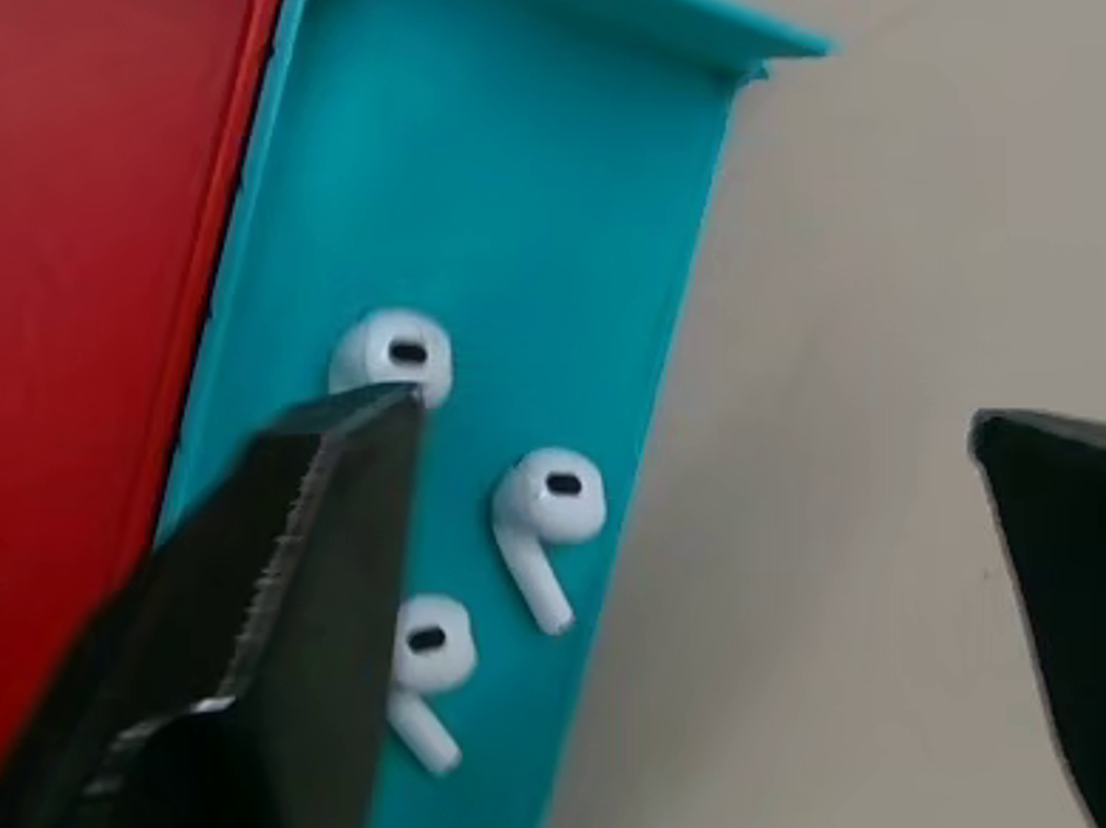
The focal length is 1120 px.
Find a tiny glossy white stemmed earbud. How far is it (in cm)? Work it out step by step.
Pixel: (551, 497)
Edge pixels: (522, 592), (567, 452)
Size in the image = √((567 - 522)² + (592 - 452)²) = 147 px
Real size ≈ 2.4 cm
Depth = focal length · real size / size in the image = 1120 · 2.4 / 147 = 18.3 cm
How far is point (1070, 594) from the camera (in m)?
0.087
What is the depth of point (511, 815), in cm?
18.3
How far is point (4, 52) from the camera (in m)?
0.141
